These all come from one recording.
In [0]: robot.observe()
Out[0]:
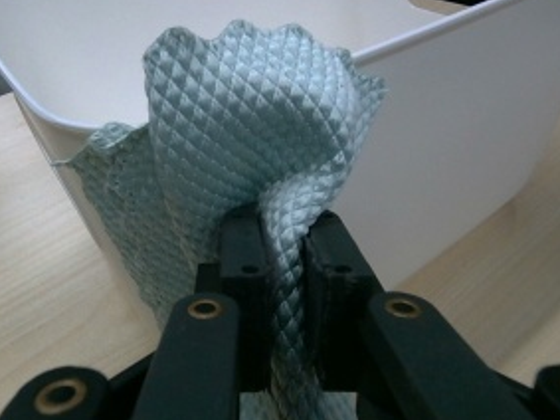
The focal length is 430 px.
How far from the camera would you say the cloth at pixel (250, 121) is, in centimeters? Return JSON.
{"answer_cm": 8.9}

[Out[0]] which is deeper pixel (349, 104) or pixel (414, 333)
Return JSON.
{"answer": "pixel (349, 104)"}

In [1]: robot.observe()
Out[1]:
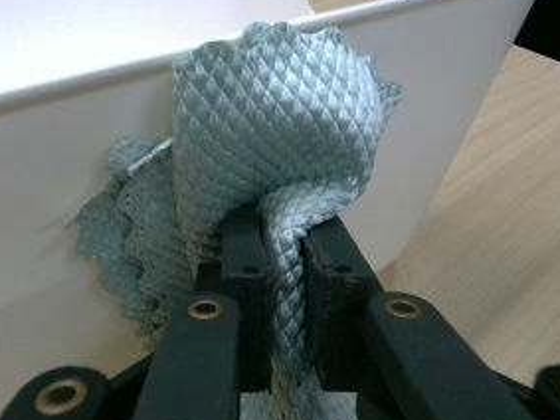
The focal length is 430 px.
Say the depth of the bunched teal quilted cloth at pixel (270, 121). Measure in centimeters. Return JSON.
{"answer_cm": 8.8}

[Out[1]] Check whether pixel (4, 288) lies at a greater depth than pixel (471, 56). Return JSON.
{"answer": false}

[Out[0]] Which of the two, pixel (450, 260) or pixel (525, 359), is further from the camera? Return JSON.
{"answer": "pixel (450, 260)"}

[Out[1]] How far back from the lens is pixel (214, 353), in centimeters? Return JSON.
{"answer_cm": 6.0}

